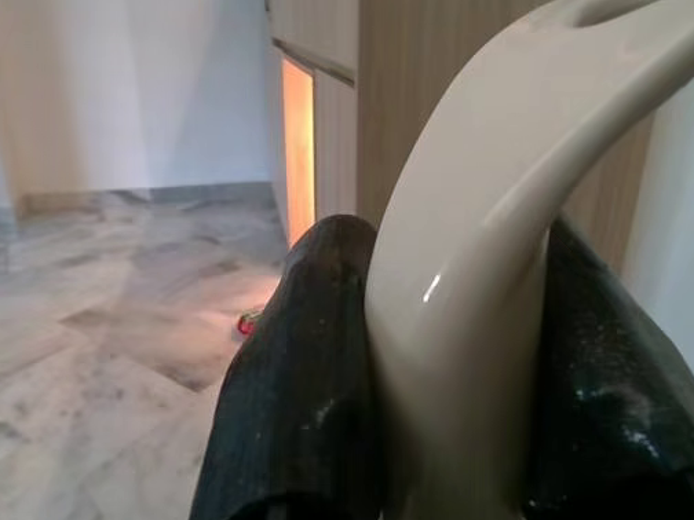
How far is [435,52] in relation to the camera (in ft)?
2.21

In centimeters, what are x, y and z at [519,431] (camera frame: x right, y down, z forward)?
(1.9, 1.9, 6.2)

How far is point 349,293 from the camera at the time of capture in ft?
0.22

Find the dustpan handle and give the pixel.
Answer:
(486, 268)

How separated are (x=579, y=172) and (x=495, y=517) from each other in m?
0.04

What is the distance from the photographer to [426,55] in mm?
672

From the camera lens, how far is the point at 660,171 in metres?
0.78

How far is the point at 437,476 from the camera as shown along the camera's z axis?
0.06 meters

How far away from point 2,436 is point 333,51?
41.51 inches

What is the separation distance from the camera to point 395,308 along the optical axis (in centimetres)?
6.1

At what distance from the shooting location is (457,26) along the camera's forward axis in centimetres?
66.0

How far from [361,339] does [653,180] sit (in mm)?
864

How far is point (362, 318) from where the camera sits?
0.07 metres

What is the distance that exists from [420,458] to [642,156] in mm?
836

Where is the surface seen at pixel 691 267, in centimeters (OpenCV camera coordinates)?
(48.6, 1.1, 75.7)
